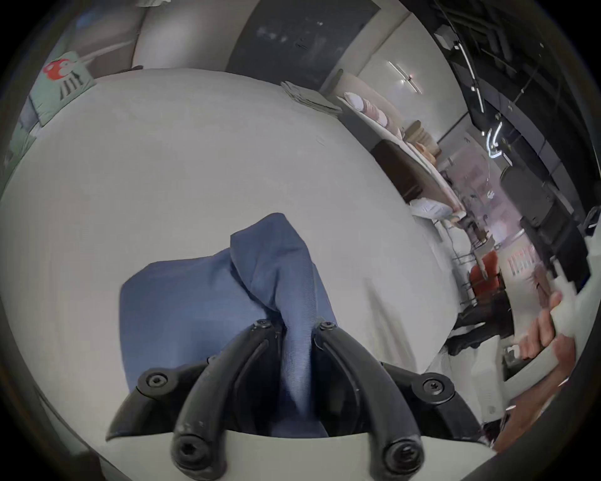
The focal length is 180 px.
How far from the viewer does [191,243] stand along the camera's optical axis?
18.2 cm

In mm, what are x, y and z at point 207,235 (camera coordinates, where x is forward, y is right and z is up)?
(197, -114, 6)

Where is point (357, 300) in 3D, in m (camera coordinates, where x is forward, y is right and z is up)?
(0.253, 0.087, -0.092)

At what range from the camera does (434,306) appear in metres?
0.367

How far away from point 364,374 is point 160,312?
16.0cm

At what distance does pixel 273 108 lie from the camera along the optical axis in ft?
1.723

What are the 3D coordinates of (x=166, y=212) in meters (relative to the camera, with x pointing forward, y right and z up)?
(0.183, -0.172, 0.035)

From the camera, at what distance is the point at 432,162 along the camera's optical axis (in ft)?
12.608

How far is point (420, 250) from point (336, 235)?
0.361 meters

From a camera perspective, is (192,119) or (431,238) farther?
(431,238)

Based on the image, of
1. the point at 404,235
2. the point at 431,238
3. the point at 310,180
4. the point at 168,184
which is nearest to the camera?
the point at 168,184

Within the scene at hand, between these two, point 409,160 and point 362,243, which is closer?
point 362,243

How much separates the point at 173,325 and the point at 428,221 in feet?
10.874

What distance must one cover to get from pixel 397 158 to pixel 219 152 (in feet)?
5.441

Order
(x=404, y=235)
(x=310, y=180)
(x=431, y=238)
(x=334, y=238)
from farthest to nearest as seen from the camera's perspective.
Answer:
(x=431, y=238), (x=404, y=235), (x=310, y=180), (x=334, y=238)

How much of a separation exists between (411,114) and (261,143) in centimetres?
431.4

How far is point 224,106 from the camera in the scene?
1.279ft

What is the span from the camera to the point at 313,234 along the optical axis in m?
0.281

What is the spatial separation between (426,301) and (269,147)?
52.4cm

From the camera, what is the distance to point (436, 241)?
2277 millimetres

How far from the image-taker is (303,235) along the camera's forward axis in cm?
27.0

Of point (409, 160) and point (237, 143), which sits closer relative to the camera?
point (237, 143)

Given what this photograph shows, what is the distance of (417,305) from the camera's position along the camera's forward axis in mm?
326
